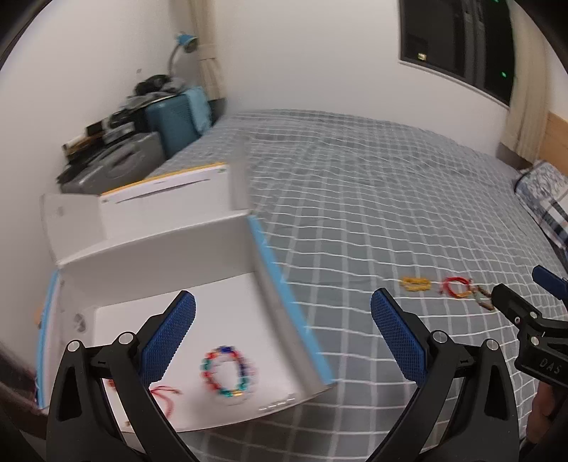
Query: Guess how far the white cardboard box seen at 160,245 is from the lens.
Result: 26.3 cm
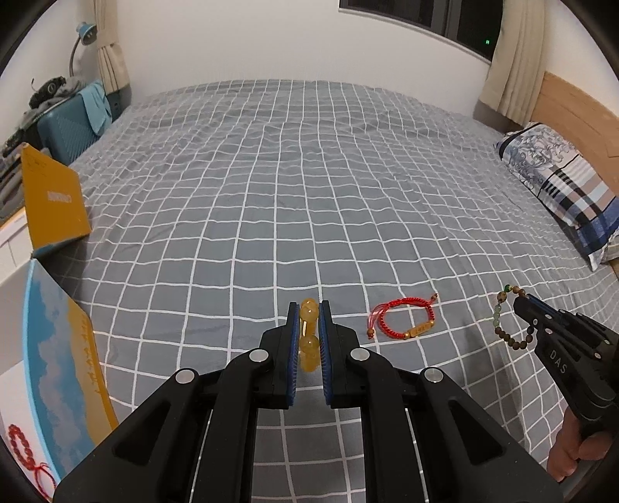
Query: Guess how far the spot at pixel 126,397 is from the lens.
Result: 14.8 cm
